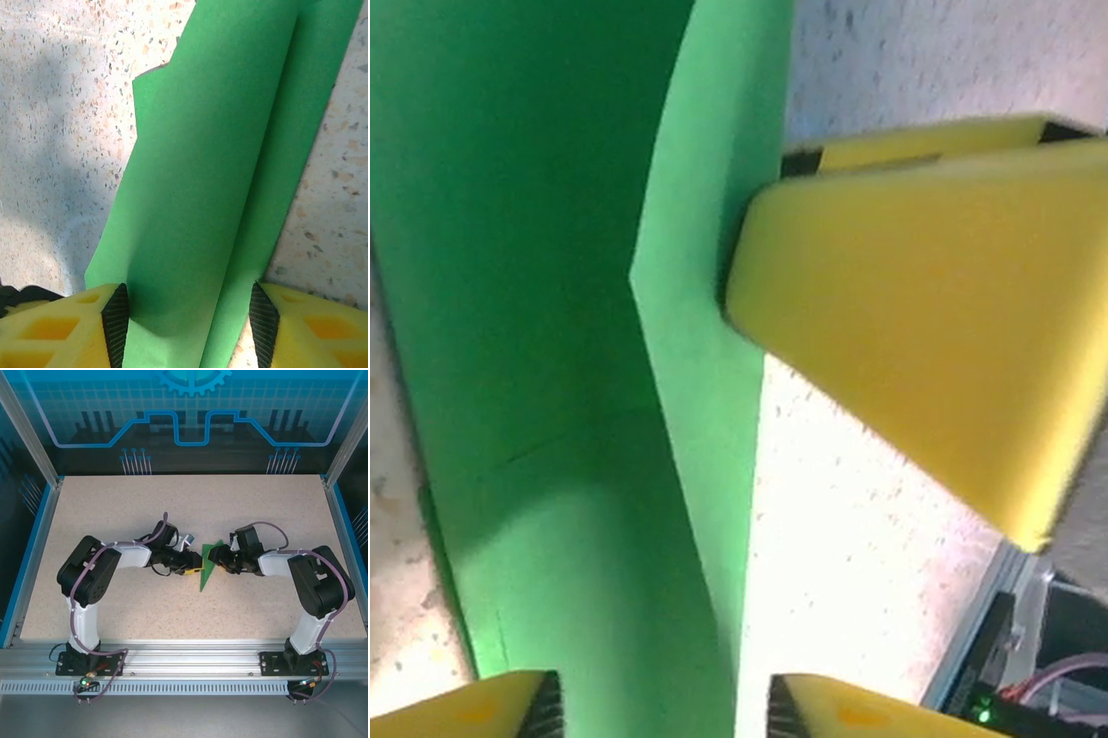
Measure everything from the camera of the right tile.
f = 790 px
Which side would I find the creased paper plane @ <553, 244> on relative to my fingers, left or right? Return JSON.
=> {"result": "left"}
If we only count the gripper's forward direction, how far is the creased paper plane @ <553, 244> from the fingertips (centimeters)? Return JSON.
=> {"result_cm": 2.5}
